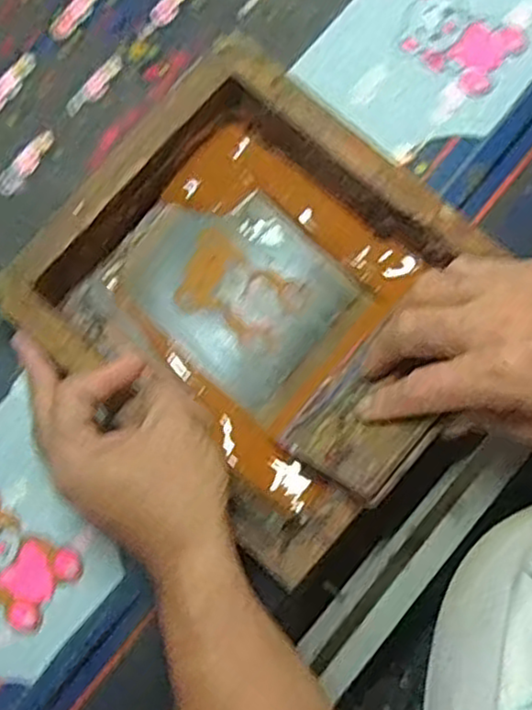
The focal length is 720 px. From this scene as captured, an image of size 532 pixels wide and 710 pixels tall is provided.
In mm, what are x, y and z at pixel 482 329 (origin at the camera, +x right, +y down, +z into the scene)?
(107, -12, 366)

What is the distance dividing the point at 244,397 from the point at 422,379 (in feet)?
0.441

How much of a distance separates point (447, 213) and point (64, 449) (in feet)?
0.894

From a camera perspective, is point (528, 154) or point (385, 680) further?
point (528, 154)

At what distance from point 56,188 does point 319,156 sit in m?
0.187

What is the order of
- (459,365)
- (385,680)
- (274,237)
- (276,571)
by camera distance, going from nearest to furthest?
(459,365)
(276,571)
(385,680)
(274,237)

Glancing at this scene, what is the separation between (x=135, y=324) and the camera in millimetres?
489

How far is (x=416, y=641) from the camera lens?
1.510 ft

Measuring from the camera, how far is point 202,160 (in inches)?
20.20

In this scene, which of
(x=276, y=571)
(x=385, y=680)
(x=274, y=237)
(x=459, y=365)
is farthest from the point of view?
(x=274, y=237)

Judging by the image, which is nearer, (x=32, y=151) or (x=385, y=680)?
(x=385, y=680)

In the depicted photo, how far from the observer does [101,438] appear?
38.7 cm

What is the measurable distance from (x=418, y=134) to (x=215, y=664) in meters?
0.380

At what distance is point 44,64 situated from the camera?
53.8 cm

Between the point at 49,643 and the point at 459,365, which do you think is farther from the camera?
the point at 49,643

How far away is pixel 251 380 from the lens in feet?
1.569

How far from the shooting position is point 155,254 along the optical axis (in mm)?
499

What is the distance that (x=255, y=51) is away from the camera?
485 millimetres

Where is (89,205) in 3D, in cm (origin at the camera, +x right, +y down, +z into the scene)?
(-11.3, -9.5, 46.4)

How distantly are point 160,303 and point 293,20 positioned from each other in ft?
0.777

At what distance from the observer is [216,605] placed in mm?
364

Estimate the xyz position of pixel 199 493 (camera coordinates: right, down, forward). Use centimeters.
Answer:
(-3.6, 7.5, 38.1)

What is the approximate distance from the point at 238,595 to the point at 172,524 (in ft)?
0.173
